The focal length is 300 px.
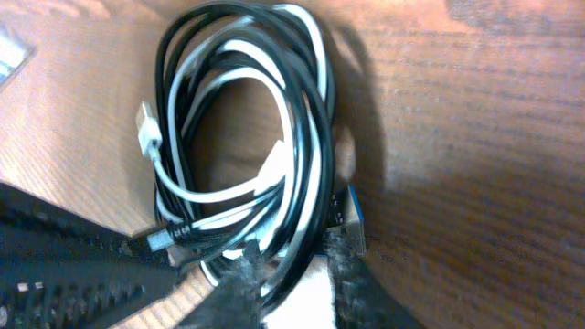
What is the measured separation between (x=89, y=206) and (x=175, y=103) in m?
0.13

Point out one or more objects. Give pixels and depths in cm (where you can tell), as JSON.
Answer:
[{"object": "cables", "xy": [275, 119]}, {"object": "blue-tipped plug", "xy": [354, 219], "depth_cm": 9.9}]

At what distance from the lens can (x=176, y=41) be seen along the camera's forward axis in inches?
6.74

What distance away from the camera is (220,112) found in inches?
5.80

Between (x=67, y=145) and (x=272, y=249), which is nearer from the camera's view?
(x=272, y=249)

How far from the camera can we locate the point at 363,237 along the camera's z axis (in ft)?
0.33

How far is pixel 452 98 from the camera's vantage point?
91 mm

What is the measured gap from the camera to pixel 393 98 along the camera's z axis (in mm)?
101

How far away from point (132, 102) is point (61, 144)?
0.374 feet

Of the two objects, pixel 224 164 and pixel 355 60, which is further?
pixel 224 164

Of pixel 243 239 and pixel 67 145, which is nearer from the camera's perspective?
pixel 243 239

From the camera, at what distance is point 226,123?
14.4 cm

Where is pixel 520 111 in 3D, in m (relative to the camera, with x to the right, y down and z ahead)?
(0.064, -0.014, 0.081)

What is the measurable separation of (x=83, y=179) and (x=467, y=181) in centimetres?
25.1

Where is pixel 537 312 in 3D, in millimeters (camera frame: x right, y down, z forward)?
(64, 38, 76)

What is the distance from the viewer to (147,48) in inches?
7.50

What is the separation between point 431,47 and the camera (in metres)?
0.10

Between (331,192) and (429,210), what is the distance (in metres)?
0.03
